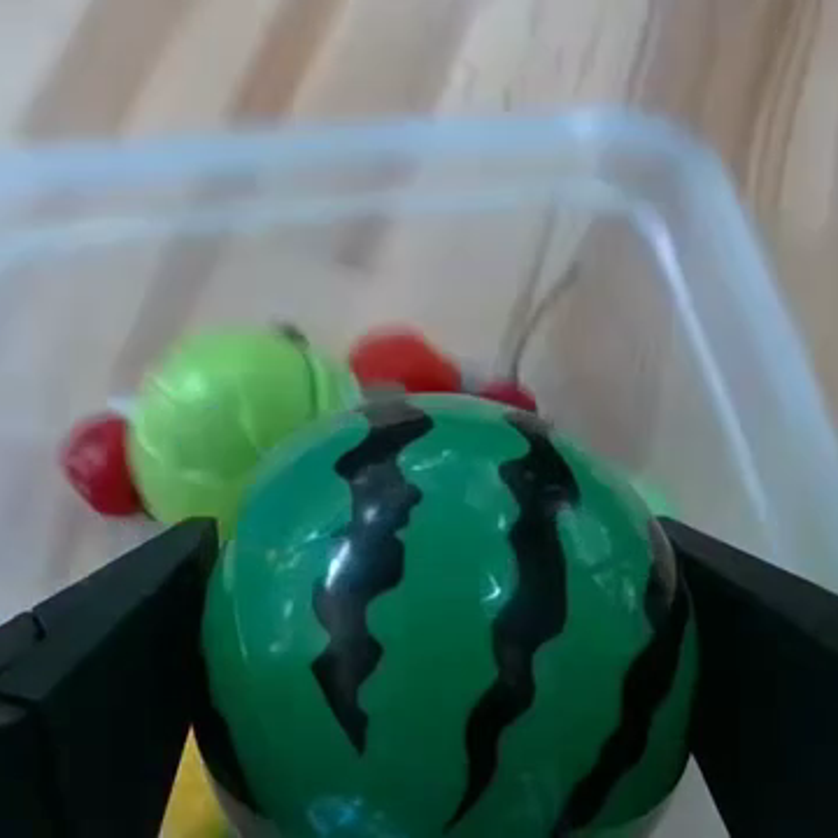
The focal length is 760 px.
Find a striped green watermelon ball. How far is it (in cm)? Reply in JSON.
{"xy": [438, 592], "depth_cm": 7.0}
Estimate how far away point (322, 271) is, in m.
0.22
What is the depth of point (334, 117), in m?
0.24
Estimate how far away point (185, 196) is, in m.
0.22
